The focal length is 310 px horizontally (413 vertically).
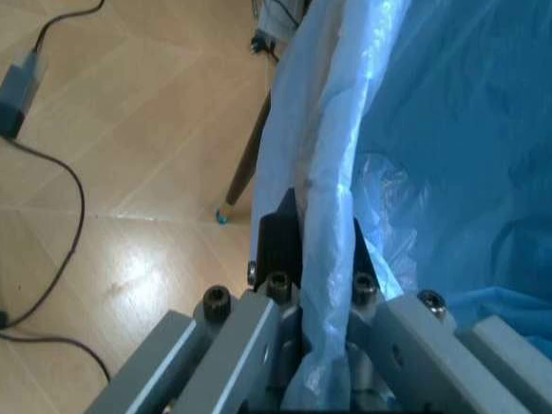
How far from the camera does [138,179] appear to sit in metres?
0.804

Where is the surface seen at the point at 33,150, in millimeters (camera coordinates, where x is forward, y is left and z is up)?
(748, 587, 103)

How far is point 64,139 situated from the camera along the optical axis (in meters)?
0.773

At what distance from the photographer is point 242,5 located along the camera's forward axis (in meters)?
1.006

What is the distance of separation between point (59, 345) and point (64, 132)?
0.386m

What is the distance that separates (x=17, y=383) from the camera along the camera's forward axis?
2.138 ft

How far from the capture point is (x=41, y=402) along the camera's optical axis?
657mm

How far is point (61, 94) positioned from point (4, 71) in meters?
0.128

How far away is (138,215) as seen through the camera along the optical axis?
30.99 inches

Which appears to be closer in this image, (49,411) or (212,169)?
(49,411)

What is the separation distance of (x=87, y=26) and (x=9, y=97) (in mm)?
241

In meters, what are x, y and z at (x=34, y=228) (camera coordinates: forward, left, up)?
(0.716, 0.559, -0.037)

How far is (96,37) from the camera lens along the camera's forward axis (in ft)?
2.777

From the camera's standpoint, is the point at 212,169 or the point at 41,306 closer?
the point at 41,306

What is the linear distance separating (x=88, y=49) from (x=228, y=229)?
20.71 inches

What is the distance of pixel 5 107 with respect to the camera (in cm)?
72.6

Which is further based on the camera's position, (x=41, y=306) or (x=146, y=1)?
(x=146, y=1)

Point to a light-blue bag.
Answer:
(450, 120)
